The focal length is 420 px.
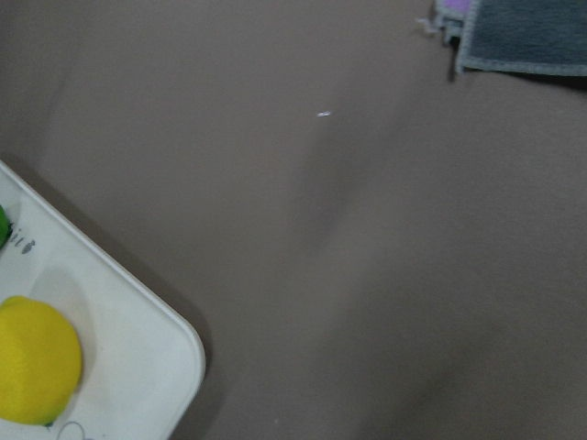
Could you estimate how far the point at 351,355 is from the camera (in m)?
0.259

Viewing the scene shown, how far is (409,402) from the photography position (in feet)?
0.807

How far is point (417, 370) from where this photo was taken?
24.6cm

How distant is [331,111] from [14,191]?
0.285 metres

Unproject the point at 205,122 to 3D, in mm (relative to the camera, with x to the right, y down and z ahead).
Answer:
(-64, -70, 308)

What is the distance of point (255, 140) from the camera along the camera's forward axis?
0.293 meters

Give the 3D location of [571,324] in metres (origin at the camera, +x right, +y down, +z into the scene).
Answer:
(0.145, 0.056, 0.222)

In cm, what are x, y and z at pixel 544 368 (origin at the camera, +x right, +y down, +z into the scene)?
(13.3, 8.0, 22.4)

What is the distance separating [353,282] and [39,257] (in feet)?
0.858

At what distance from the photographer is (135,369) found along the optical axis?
0.308 meters

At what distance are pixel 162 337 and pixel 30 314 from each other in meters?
0.091

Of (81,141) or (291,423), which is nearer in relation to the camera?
(291,423)

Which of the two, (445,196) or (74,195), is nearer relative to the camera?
(445,196)

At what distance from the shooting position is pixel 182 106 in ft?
1.036

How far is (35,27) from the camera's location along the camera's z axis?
1.236ft

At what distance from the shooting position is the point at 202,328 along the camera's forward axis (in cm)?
29.5

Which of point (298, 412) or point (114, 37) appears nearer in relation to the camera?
point (298, 412)

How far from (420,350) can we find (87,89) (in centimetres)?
32.2

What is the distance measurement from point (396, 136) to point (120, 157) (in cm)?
21.2

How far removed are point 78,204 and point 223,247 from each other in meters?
0.137

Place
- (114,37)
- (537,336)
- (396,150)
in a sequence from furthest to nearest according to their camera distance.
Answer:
(114,37), (396,150), (537,336)

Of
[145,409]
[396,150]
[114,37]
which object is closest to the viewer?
[396,150]

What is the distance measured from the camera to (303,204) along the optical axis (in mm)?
278
